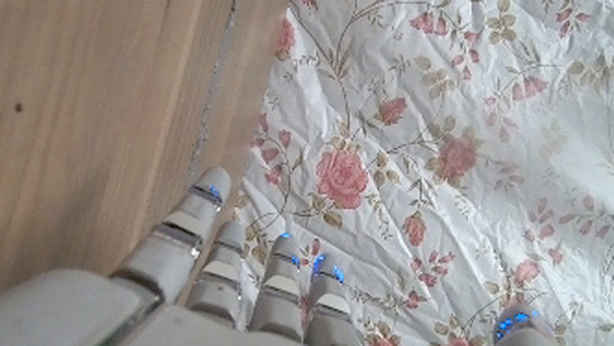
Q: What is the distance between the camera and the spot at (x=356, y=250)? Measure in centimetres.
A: Approx. 59.3cm.
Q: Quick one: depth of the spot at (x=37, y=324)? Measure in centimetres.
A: Approx. 6.2cm.
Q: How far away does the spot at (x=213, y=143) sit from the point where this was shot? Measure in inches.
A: Approx. 15.3in.
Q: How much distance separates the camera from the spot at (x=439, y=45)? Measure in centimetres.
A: Approx. 61.6cm.
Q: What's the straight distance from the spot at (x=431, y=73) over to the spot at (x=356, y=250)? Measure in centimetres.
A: Approx. 26.1cm.
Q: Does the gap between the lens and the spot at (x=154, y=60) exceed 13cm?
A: Yes.
